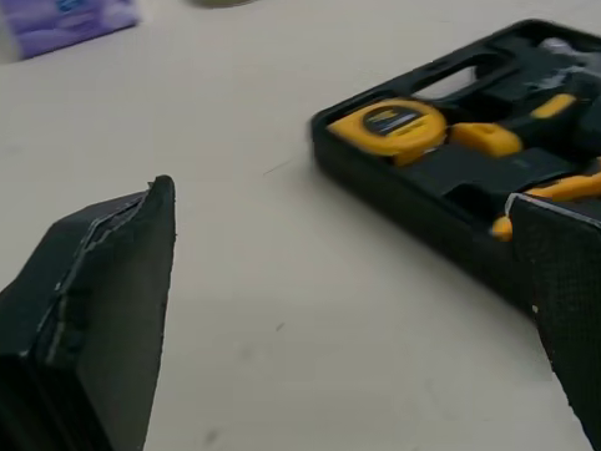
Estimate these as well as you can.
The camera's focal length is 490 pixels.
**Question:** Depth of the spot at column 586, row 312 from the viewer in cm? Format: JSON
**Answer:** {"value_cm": 7.1}

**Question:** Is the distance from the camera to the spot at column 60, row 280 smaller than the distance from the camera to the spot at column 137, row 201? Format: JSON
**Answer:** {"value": true}

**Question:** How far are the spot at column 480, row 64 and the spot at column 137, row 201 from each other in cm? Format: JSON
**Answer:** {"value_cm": 33.0}

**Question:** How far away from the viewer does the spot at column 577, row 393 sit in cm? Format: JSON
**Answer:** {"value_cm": 7.4}

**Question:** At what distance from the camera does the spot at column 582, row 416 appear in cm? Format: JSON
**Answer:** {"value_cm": 7.3}

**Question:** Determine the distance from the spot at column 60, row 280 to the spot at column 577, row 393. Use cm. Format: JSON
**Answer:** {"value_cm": 7.7}

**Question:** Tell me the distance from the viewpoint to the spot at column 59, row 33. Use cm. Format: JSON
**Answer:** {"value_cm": 47.8}

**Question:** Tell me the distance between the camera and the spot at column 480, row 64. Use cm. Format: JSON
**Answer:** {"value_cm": 35.1}

